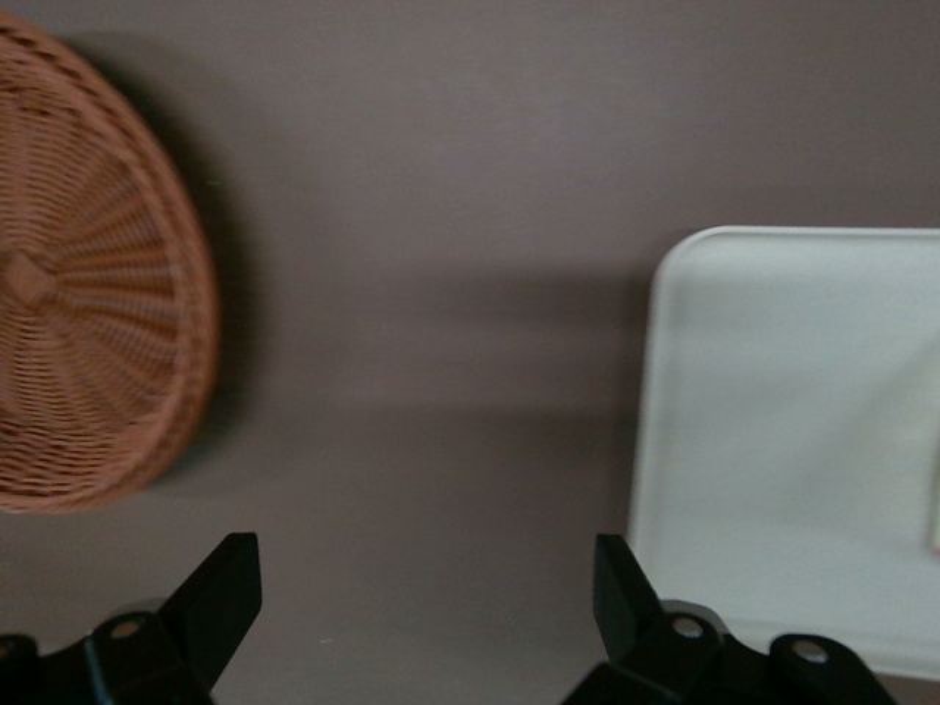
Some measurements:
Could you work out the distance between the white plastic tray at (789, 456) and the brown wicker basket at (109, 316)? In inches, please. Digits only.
16.7
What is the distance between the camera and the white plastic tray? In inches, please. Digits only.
12.9
